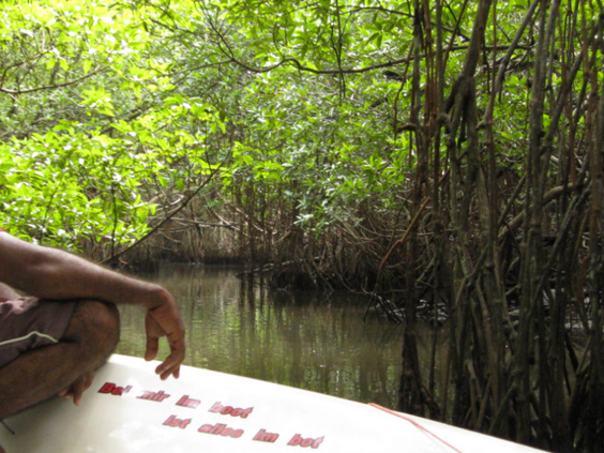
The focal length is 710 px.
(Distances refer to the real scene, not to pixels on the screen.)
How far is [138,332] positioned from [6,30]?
2.82 metres

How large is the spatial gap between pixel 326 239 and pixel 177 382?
25.7 ft

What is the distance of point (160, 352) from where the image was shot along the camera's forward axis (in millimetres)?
5164

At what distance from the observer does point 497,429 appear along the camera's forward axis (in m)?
2.46

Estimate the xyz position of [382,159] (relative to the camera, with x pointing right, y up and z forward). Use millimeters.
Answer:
(728, 610, 6476)

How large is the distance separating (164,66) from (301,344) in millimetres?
2687

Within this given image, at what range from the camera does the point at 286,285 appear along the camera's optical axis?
1053 cm

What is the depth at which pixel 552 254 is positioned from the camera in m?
2.42

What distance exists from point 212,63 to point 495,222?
126 inches

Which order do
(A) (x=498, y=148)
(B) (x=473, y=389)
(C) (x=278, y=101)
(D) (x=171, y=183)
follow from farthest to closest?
(D) (x=171, y=183) > (C) (x=278, y=101) > (A) (x=498, y=148) > (B) (x=473, y=389)

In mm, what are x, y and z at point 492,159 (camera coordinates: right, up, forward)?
(627, 223, 2384)

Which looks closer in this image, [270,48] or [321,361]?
[270,48]

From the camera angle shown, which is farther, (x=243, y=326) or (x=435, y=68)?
(x=243, y=326)

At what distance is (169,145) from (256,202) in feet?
18.9

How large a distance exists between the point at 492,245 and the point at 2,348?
1.58 meters

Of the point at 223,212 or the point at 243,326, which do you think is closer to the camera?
the point at 243,326

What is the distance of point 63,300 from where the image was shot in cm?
155

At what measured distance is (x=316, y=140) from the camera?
689 centimetres

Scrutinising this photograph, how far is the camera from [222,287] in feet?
37.9

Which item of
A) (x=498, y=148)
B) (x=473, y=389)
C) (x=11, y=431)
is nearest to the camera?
(x=11, y=431)

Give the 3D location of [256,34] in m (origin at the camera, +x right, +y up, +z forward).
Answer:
(-0.28, 1.16, 4.30)

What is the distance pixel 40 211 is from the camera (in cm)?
490

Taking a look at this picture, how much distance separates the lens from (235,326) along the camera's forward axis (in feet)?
23.3
